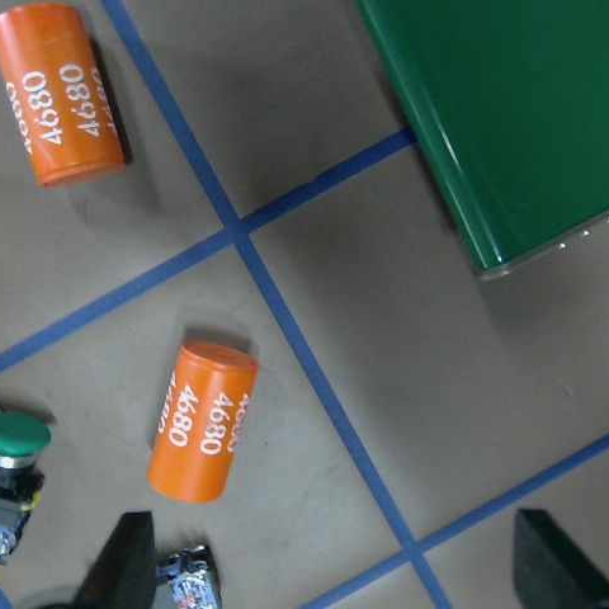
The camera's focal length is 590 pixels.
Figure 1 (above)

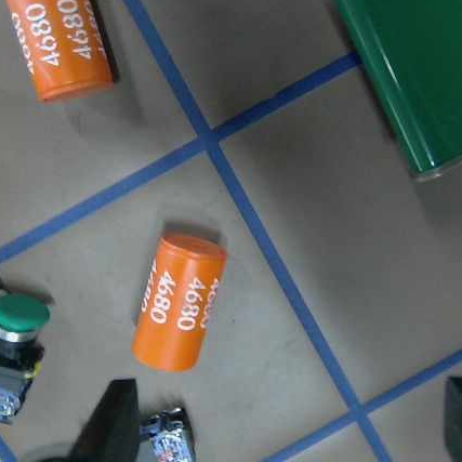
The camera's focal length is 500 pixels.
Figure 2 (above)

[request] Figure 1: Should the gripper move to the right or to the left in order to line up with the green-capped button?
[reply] left
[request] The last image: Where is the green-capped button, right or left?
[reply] left
